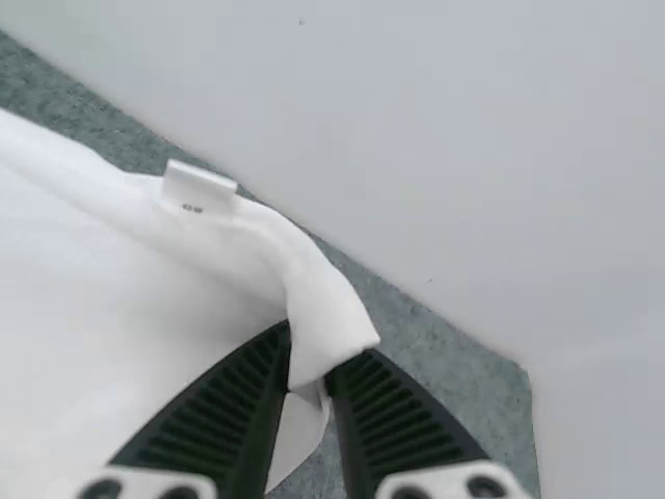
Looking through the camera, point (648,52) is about 10.1 inches away.
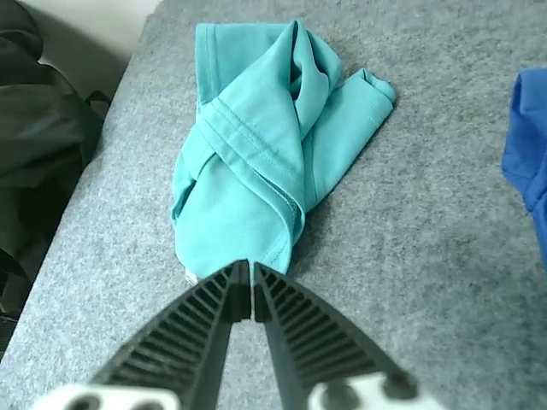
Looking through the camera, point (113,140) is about 18.1 inches away.
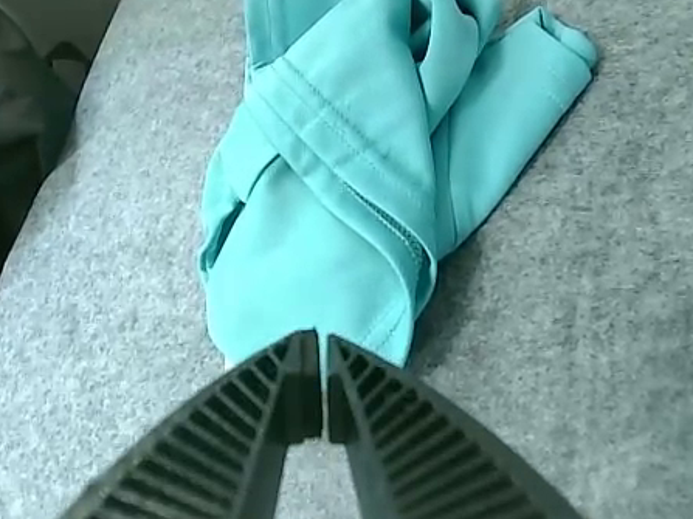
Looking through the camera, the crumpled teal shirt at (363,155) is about 10.4 inches away.
